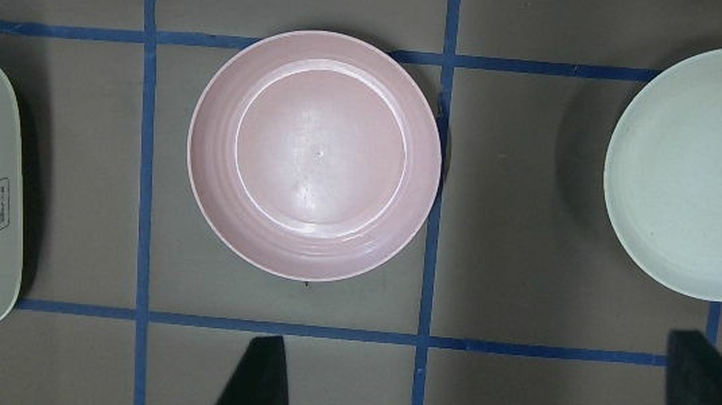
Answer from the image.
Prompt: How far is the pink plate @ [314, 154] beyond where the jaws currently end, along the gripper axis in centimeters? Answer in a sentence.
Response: The along-axis distance from the fingertips to the pink plate @ [314, 154] works out to 35.7 cm.

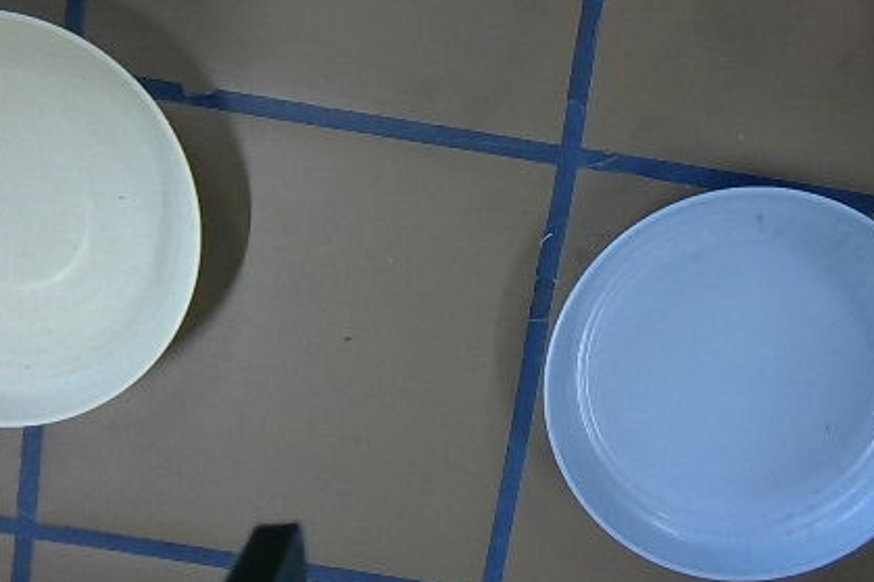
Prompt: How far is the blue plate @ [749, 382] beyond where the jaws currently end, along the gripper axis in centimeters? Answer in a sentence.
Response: The along-axis distance from the fingertips to the blue plate @ [749, 382] works out to 32.9 cm.

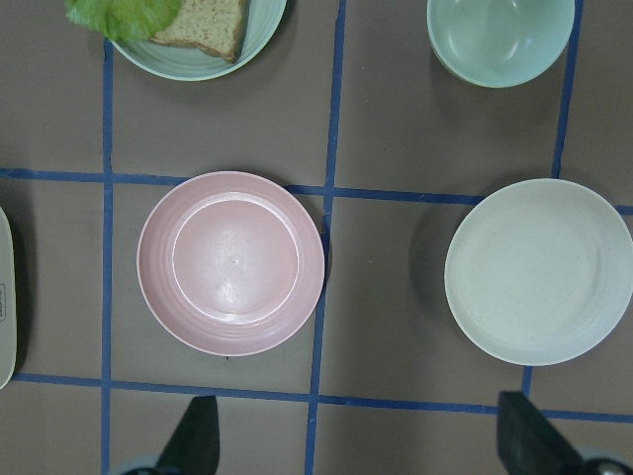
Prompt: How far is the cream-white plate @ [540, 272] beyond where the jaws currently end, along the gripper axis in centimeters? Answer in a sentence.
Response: The along-axis distance from the fingertips to the cream-white plate @ [540, 272] works out to 34.6 cm.

